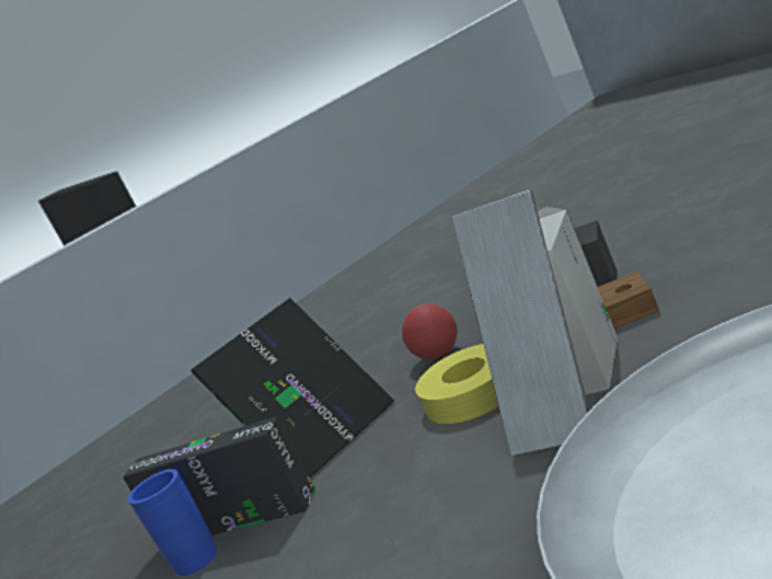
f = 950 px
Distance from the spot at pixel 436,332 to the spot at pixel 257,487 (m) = 0.186 m
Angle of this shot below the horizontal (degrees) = 16°
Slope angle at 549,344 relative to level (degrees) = 61°
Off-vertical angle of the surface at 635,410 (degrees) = 51°
